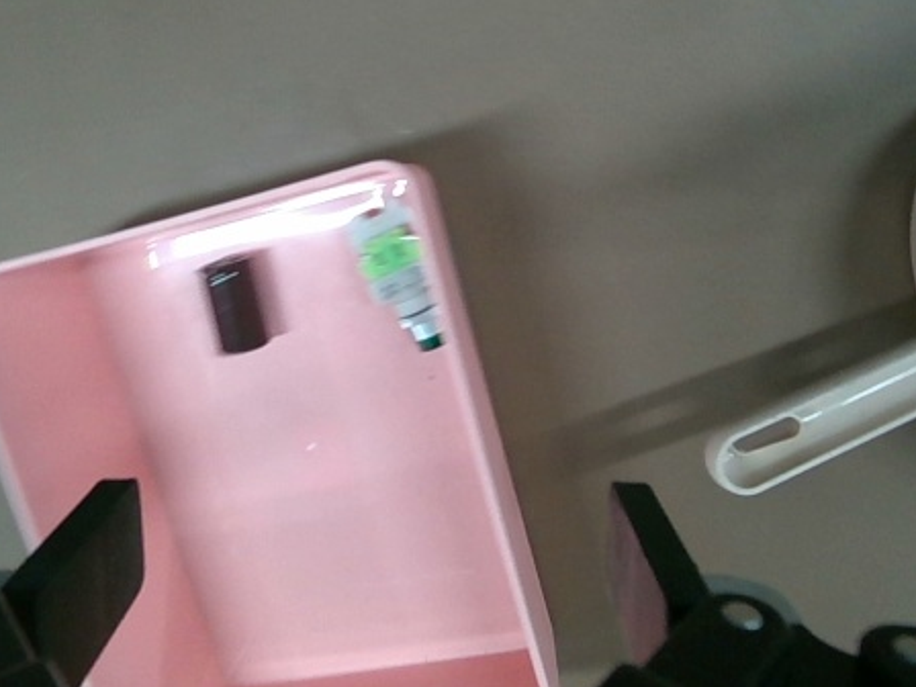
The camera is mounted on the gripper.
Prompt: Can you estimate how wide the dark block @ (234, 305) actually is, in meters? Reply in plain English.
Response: From the image, the width of the dark block @ (234, 305) is estimated at 0.028 meters.

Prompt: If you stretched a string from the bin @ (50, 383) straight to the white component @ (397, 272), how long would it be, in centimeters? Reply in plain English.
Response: A string stretched from the bin @ (50, 383) to the white component @ (397, 272) would measure 20.2 centimeters.

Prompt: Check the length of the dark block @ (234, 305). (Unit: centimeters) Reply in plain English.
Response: End to end, the dark block @ (234, 305) spans about 5.4 centimeters.

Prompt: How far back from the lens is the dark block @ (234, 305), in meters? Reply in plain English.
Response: The camera is separated from the dark block @ (234, 305) by 0.447 meters.

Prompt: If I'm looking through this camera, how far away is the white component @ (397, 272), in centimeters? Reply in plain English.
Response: The range from the camera to the white component @ (397, 272) is 41.9 centimeters.

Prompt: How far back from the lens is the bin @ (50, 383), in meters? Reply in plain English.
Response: Along the camera's viewing axis, the bin @ (50, 383) is 0.434 meters out.

